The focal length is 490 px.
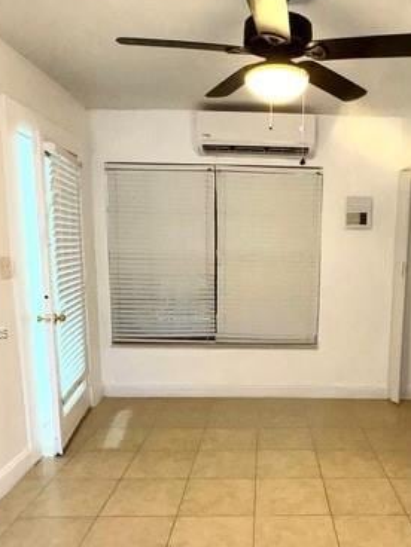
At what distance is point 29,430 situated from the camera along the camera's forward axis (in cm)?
307

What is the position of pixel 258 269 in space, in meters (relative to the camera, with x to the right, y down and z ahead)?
(0.48, -0.01, 4.20)

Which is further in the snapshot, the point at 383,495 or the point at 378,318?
the point at 378,318

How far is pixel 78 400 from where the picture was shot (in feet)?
12.1

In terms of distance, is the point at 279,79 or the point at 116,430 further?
the point at 116,430

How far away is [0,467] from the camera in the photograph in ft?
9.00

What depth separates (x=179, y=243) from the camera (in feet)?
14.0

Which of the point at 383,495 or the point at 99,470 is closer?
the point at 383,495

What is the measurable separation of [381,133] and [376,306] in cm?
145

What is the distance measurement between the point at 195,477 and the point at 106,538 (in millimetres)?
679

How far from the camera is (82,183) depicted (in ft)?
13.3

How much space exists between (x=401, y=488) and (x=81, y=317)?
260 cm

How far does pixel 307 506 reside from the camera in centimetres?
241

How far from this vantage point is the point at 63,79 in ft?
11.8

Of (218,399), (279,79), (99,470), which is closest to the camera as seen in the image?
(279,79)

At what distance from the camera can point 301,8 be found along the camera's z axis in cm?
232

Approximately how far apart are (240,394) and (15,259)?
7.25ft

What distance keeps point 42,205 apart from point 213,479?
1.91 metres

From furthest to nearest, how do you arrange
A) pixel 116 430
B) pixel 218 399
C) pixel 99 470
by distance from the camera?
1. pixel 218 399
2. pixel 116 430
3. pixel 99 470

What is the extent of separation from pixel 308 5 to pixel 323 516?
2.43 metres

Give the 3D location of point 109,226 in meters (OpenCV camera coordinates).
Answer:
(-0.76, -0.35, 4.35)

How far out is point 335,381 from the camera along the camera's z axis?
4175mm

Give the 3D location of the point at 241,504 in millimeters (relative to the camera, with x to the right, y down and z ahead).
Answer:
(199, 1250, 2471)
